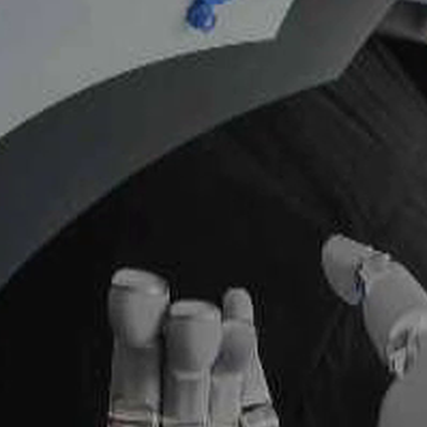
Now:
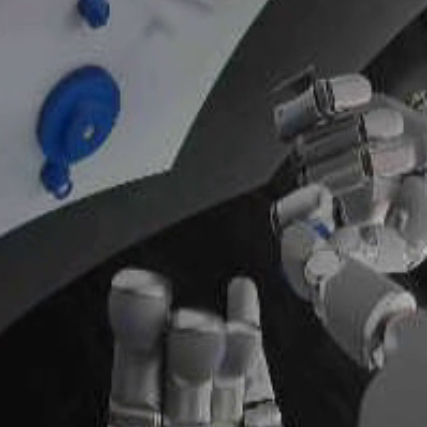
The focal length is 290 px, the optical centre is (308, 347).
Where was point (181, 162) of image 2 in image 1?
[282, 34]
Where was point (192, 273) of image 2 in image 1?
[269, 173]
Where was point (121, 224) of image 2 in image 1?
[229, 90]
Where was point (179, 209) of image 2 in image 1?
[272, 88]
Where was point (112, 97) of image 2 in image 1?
out of view
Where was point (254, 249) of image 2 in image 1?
[325, 152]
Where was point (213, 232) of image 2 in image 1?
[285, 137]
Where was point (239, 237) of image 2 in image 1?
[310, 141]
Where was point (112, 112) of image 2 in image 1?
out of view
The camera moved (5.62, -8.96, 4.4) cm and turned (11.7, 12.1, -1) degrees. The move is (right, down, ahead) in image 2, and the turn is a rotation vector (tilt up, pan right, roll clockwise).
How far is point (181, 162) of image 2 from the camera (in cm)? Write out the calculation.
Same point in image 1: (282, 34)
Lens distortion: too large to triangulate
Depth by eye: about 31.3 cm
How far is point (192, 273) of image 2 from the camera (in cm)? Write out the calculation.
Same point in image 1: (269, 173)
Lens distortion: too large to triangulate
Depth by eye: about 87.9 cm
